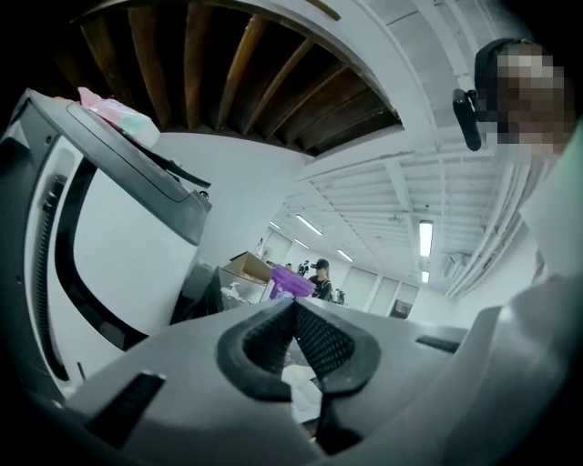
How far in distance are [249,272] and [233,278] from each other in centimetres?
64.5

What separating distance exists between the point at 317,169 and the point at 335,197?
0.98 m

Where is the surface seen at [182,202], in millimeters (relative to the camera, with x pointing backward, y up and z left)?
(-241, 61, 229)

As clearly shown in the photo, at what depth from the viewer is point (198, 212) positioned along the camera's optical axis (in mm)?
300

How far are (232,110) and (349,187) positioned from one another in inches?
80.60

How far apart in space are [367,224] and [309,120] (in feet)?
8.51

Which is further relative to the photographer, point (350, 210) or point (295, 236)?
point (295, 236)

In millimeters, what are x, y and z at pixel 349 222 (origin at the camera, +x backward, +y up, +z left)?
(-3353, 227, -1459)

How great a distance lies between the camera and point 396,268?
13.862 ft

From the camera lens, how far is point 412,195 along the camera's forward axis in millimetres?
1569

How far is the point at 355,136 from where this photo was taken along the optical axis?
4.209 feet

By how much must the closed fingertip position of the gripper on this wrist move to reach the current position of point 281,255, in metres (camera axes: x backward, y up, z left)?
(-5.759, -0.984, 0.488)

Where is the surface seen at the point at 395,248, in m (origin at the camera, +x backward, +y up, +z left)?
(-3.180, -0.475, -2.791)

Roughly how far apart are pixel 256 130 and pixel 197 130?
2.073 feet

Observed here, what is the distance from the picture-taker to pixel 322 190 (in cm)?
276.0

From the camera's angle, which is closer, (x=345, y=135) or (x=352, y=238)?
(x=345, y=135)

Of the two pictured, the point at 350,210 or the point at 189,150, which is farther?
the point at 350,210

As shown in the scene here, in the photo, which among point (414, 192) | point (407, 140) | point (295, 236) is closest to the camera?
point (407, 140)

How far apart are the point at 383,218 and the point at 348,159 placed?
65.43 inches

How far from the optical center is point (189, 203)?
26.1cm

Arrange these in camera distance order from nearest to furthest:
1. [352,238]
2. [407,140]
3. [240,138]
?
[407,140], [240,138], [352,238]

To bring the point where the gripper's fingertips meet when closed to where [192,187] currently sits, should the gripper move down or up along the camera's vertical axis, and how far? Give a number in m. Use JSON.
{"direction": "up", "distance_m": 0.477}

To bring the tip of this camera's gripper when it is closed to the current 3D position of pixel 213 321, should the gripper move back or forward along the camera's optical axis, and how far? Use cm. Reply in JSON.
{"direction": "back", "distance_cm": 4.5}

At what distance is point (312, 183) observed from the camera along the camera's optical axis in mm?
2688

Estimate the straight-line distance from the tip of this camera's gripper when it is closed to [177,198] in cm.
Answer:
29.2

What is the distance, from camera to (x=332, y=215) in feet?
11.01

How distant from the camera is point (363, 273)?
5.24 metres
